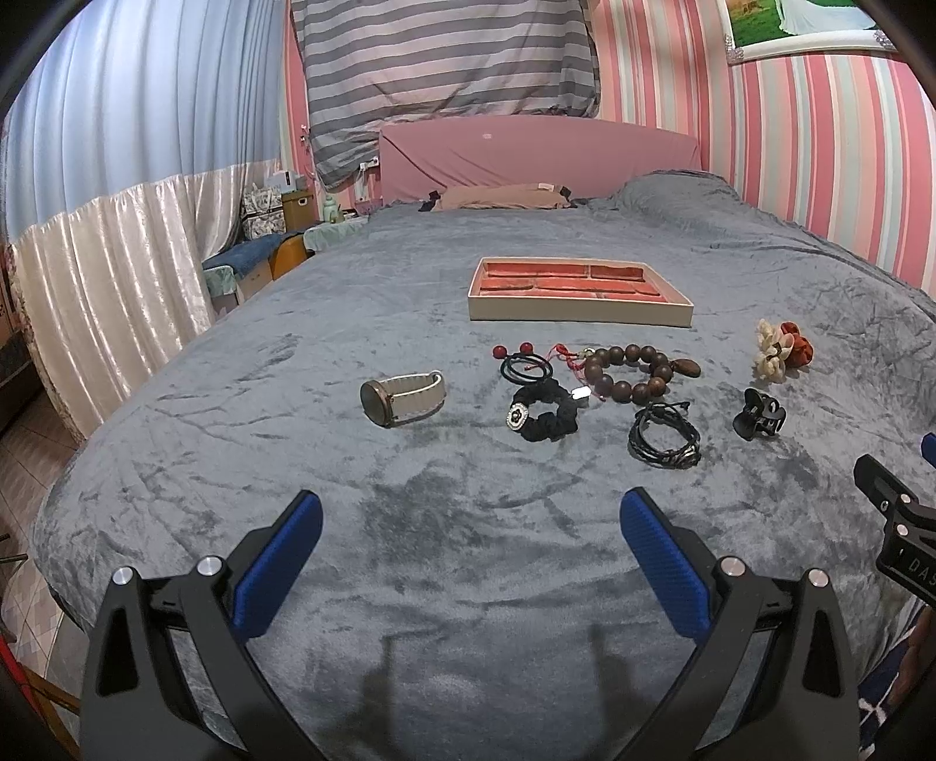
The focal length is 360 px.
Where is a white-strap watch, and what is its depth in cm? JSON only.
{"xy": [402, 398], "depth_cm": 31.5}
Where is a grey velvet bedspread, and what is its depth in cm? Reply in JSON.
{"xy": [439, 527], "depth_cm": 22.5}
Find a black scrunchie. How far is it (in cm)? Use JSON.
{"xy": [547, 413], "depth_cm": 29.5}
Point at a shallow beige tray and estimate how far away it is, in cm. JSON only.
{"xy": [580, 312], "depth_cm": 47.3}
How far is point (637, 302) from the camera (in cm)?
45.2
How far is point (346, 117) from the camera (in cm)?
166.7
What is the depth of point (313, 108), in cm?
160.8
